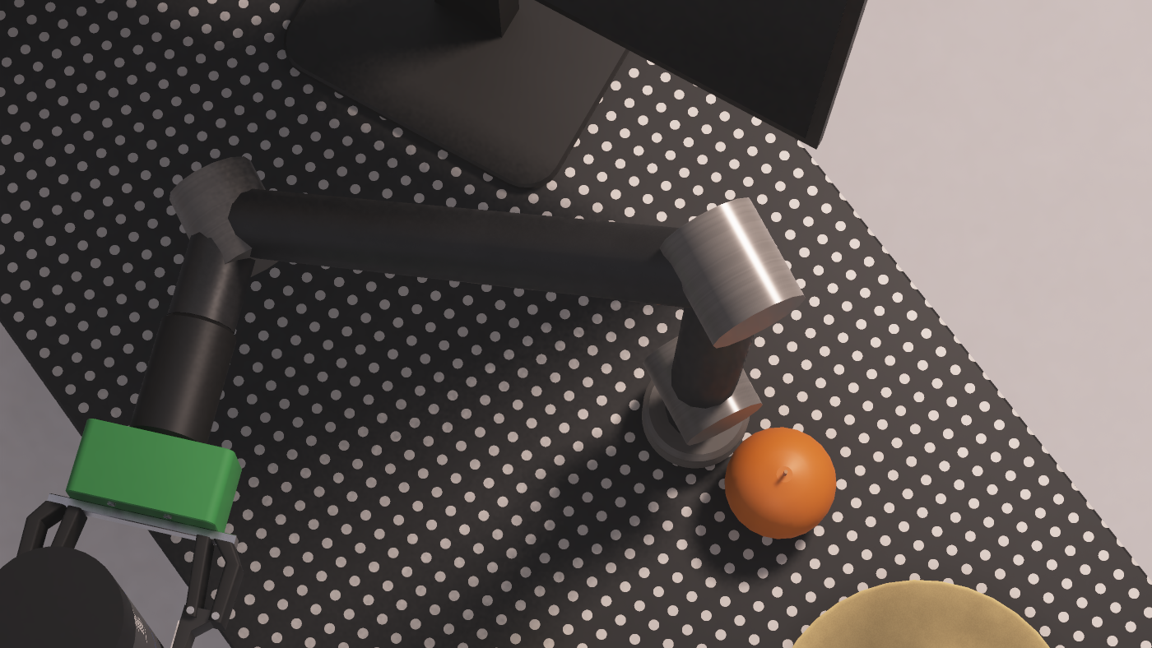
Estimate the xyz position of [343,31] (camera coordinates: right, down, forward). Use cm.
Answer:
(-16.5, -20.7, 171.1)

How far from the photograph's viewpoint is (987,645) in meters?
1.611

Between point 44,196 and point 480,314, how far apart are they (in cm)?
31.8

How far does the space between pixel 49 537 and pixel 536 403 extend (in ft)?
2.714

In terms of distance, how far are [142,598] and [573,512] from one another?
0.791 metres

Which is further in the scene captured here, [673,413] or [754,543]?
[754,543]

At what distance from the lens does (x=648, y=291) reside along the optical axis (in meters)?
1.286

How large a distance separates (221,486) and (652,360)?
0.294 meters

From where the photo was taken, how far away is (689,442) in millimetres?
1536

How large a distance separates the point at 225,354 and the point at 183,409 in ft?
0.150

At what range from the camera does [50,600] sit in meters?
1.256

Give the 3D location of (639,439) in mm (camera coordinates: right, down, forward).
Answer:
(44, 79, 1654)

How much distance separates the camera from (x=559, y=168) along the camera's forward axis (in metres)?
1.690

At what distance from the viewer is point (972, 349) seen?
2.359 metres

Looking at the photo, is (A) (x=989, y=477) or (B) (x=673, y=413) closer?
(B) (x=673, y=413)

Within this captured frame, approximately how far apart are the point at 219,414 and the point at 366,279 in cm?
13.8

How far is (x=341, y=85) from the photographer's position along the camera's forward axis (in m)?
1.702

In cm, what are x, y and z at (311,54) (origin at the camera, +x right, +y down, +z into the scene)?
(-18.7, -19.1, 170.7)

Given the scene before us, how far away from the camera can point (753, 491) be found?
158.2 cm

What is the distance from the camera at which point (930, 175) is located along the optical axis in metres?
2.400

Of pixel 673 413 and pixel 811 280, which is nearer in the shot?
pixel 673 413
